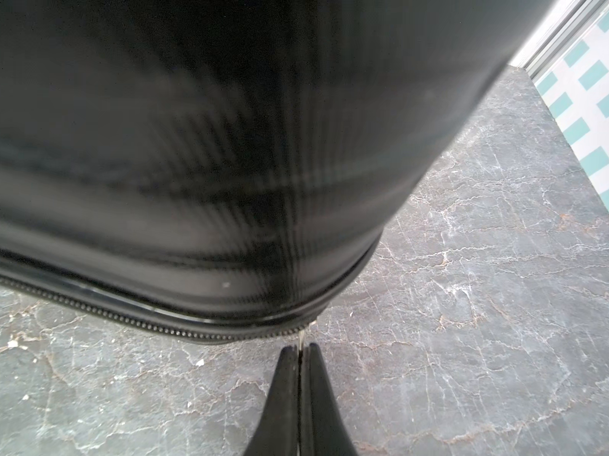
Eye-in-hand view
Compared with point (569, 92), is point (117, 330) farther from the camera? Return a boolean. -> false
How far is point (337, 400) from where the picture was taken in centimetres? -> 17
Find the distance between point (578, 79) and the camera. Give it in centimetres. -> 42
